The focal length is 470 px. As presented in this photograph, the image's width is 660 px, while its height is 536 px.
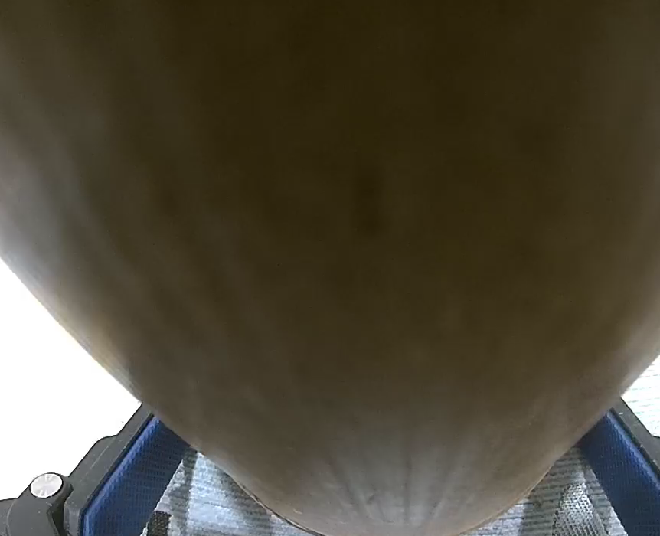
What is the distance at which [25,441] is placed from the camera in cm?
12.0

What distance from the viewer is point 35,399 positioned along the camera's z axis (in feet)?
0.425

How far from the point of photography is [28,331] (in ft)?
0.482

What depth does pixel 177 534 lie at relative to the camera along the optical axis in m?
0.103

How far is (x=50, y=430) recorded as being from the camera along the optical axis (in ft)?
0.401

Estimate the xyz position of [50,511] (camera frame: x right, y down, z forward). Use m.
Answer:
(-0.048, 0.041, 0.061)

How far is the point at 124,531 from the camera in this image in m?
0.072

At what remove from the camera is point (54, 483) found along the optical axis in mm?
69

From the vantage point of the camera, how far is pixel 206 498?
0.109m

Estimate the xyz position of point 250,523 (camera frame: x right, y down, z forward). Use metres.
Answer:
(-0.021, 0.064, 0.104)

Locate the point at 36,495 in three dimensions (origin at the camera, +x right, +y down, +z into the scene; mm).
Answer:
(-53, 40, 64)

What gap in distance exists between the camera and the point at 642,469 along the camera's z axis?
70 millimetres
